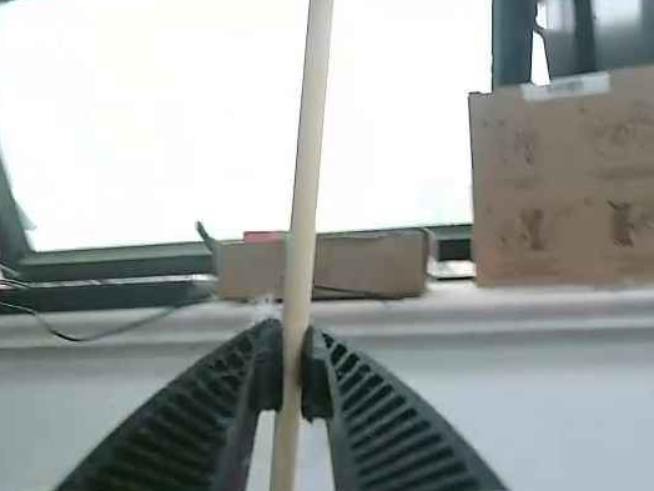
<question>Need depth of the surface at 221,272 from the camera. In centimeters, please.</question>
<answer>49.7cm</answer>
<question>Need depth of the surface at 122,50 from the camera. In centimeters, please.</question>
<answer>67.5cm</answer>
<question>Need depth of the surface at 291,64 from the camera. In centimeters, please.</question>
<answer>64.0cm</answer>
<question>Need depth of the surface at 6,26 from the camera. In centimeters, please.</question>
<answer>69.7cm</answer>
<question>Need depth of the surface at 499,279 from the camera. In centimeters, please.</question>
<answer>49.7cm</answer>
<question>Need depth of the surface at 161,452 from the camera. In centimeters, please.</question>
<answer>8.8cm</answer>
